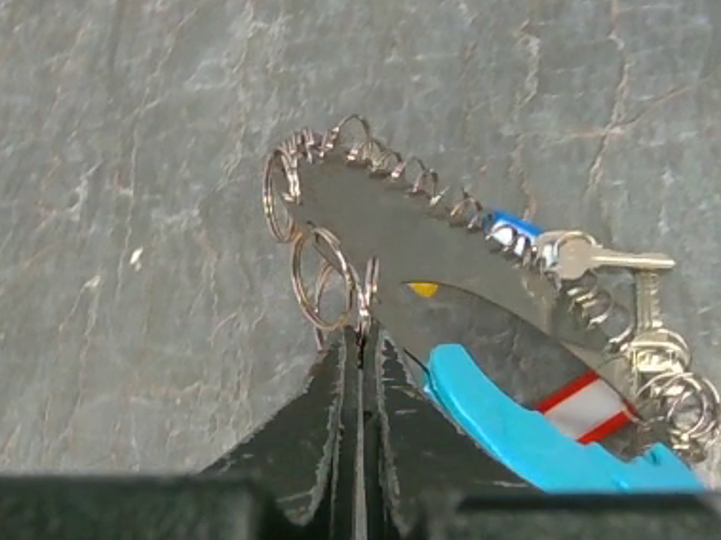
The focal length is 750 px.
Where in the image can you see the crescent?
(535, 421)

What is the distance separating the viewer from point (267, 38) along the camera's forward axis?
398mm

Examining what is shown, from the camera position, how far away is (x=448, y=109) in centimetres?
34.5

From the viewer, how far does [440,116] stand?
1.129 ft

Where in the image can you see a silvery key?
(602,257)

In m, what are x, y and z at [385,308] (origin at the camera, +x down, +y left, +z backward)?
(0.008, -0.005, -0.158)

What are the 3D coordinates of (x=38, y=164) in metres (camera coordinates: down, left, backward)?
(-0.059, 0.179, -0.415)

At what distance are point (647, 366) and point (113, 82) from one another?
12.66 inches

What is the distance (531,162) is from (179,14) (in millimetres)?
230

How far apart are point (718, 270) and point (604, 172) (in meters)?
0.061

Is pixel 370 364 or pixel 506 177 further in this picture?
pixel 506 177

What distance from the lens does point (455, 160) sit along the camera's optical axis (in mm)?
333

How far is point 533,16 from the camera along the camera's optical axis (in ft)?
1.148

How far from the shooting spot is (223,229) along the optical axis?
0.358m

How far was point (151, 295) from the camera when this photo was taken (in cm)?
35.7

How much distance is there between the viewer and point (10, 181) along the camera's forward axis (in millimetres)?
417

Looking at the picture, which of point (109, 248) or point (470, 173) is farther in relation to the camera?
point (109, 248)

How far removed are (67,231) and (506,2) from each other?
251mm
